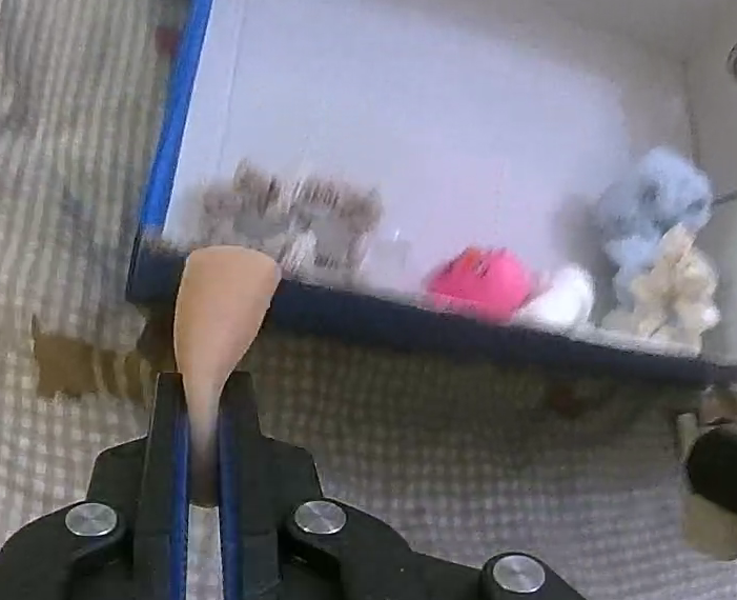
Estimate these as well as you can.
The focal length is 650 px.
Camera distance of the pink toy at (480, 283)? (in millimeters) 267mm.
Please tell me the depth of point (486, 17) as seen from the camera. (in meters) 0.339m.
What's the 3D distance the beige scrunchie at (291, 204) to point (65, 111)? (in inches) 4.7in.
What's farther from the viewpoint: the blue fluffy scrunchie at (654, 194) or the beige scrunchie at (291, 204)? The blue fluffy scrunchie.
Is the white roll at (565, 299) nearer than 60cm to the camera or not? Yes.
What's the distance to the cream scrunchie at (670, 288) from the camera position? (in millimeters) 283mm.
